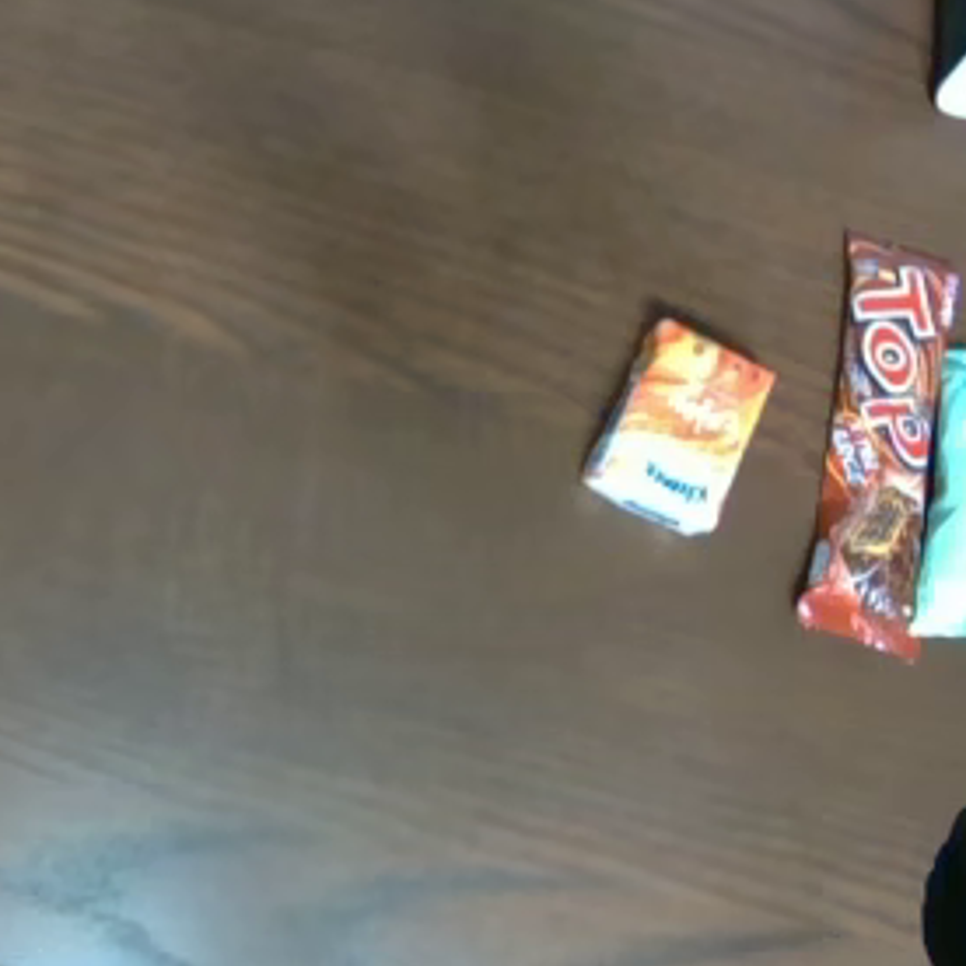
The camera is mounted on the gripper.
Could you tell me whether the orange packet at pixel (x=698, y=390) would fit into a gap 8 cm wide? Yes.
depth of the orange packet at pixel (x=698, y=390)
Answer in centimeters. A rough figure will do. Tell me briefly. I'd estimate 46 cm.
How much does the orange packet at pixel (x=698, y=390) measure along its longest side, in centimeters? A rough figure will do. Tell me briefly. It's about 8 cm long.
